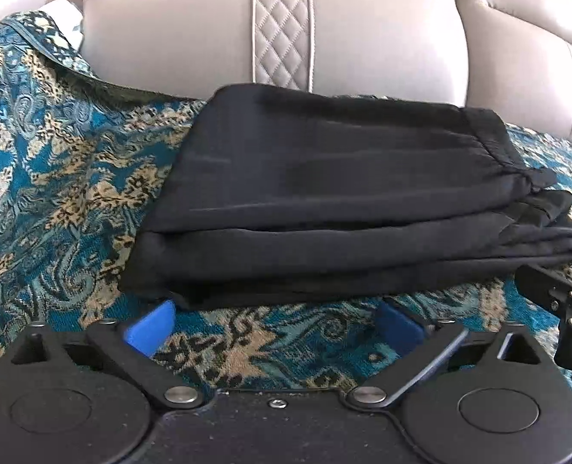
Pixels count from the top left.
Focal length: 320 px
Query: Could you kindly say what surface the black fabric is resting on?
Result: A blue and beige patterned cloth.
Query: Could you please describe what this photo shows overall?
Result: A folded black garment or piece of fabric lies on a blue cloth with a beige floral and paisley pattern. Behind it is a light, padded backrest with a quilted strip. Black gripper parts with blue tips are visible along the bottom edge.
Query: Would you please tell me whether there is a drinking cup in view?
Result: No, there isn't.
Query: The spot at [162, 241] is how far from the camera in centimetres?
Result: 15.2 cm
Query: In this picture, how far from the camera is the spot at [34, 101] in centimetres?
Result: 28.9 cm
